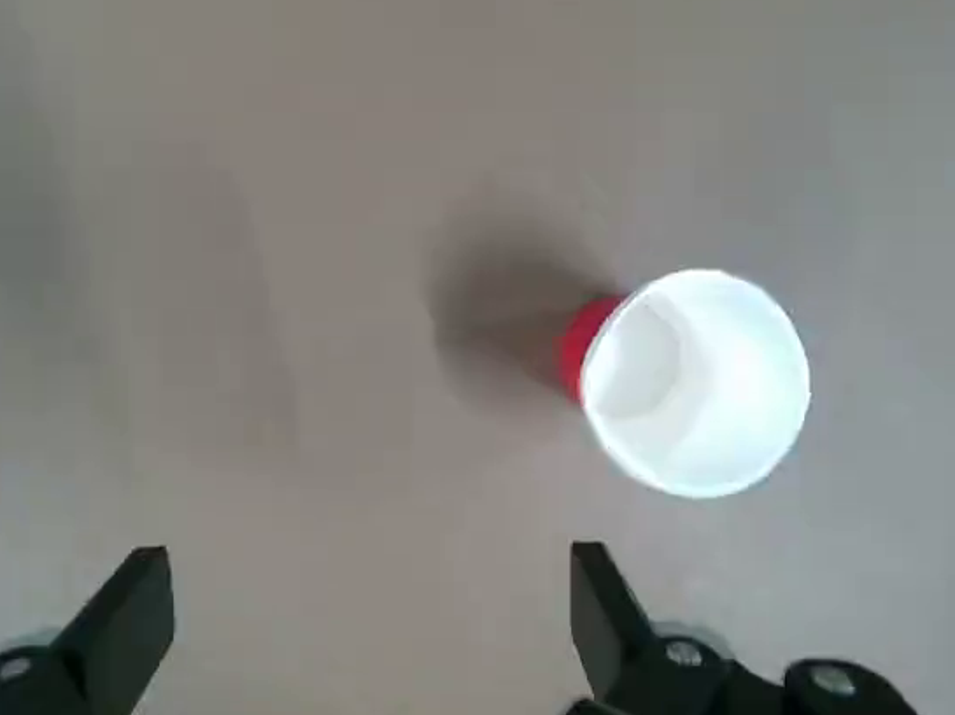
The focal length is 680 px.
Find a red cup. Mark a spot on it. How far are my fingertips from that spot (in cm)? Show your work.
Where the fingertips would meet: pixel (376, 549), depth ≈ 15.6 cm
Red cup: pixel (570, 360), depth ≈ 27.9 cm
Ahead = object depth - fingertip depth = 27.9 - 15.6 = 12.3 cm
Right of the fingertips ≈ 7.3 cm
Down from the fingertips ≈ -3.5 cm
Straight-line distance = sqrt(ahead^2 + right^2 + down^2) = sqrt(12.3^2 + 7.3^2 + (-3.5)^2) = 14.7 cm
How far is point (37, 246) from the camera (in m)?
0.289
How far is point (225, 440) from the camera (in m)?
0.294
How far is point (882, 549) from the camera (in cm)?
30.4
